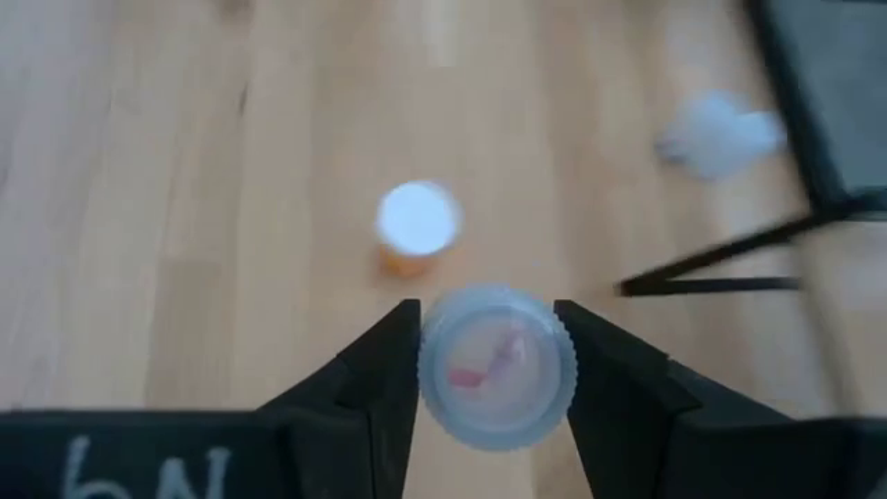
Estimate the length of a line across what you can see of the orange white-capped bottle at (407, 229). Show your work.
Physical size: about 4.9 cm
Edges: (377, 235), (460, 219)
Size in the image = sqrt((460 - 377)^2 + (235 - 219)^2) = 85 px
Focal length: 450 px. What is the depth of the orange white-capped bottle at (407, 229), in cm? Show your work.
Distance from the camera = focal length * physical size / size in the image = 450 * 4.9 / 85 = 25.9 cm
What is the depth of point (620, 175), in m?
0.37
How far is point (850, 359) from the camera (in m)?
0.36
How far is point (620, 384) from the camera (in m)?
0.07
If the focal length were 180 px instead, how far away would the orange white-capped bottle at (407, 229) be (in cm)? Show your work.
Distance from the camera = focal length * physical size / size in the image = 180 * 4.9 / 85 = 10.4 cm
